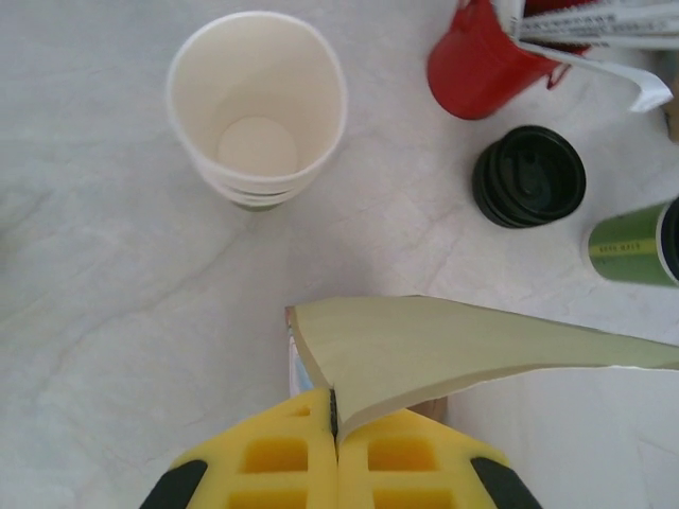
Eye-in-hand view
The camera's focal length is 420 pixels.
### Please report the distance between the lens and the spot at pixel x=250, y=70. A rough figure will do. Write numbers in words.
Twenty-four centimetres

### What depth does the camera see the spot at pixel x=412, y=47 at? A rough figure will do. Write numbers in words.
Forty-one centimetres

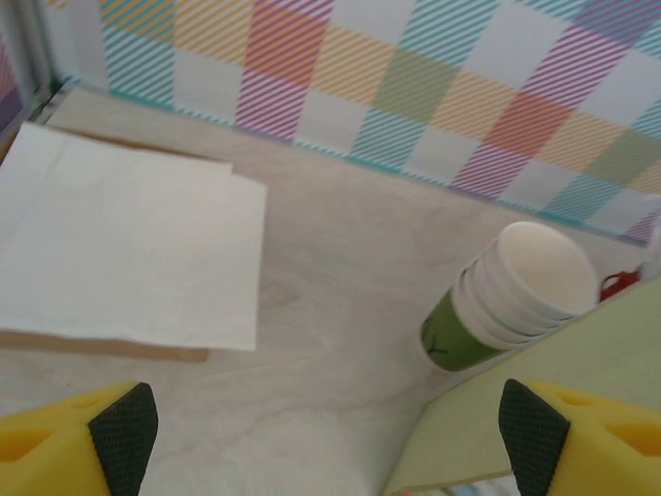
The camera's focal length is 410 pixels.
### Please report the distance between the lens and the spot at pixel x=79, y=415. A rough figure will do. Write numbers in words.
Seven centimetres

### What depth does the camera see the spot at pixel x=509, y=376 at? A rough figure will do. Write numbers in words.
Twenty-eight centimetres

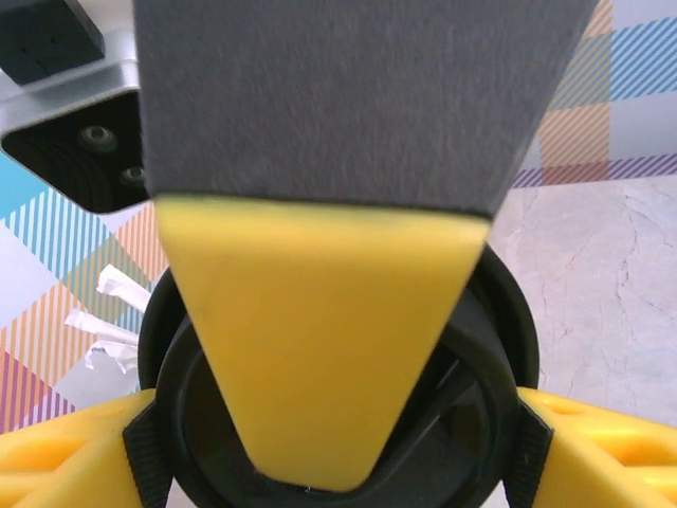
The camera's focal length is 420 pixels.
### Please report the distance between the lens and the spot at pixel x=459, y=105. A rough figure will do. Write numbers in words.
Four centimetres

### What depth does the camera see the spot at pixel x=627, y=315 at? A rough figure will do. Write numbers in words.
Thirty-eight centimetres

